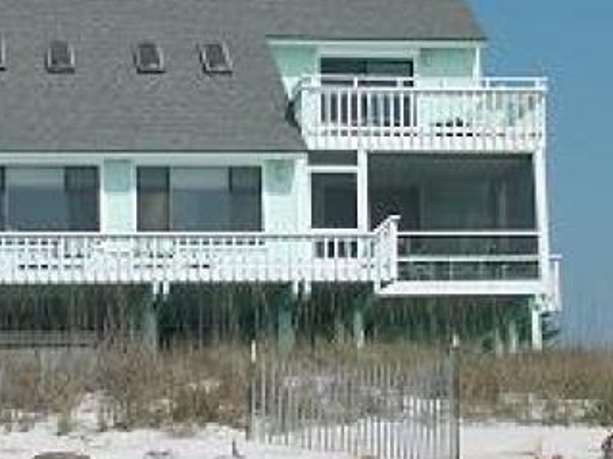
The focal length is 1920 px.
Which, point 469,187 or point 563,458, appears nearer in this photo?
point 563,458

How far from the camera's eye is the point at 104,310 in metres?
35.3

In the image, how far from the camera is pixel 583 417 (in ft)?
78.9

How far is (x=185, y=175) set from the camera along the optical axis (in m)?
37.5

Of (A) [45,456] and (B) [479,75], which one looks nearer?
(A) [45,456]

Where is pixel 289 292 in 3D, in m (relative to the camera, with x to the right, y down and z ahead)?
(-0.32, 1.17, 35.67)

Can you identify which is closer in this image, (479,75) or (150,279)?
(150,279)

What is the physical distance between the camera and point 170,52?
40441mm

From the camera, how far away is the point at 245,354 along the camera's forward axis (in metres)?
26.9

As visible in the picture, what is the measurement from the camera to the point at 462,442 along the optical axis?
71.7 feet

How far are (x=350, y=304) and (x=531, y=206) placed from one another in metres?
4.41

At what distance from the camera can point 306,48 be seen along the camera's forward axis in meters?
41.5

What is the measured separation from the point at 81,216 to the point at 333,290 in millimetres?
5017

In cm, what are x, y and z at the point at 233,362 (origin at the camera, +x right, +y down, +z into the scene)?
(-97, 176, 2552)

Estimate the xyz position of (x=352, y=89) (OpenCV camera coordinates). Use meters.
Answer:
(0.91, -2.76, 37.84)

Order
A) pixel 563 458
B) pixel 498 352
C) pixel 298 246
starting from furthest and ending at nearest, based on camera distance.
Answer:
1. pixel 298 246
2. pixel 498 352
3. pixel 563 458

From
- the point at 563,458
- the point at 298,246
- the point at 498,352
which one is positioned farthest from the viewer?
the point at 298,246

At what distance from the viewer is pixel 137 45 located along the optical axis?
1591 inches

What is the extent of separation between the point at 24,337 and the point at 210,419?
12211mm

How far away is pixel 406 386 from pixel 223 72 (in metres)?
20.4

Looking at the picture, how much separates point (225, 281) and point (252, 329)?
1812 mm

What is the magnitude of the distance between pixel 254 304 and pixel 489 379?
11.6 m

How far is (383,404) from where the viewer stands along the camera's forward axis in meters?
20.5
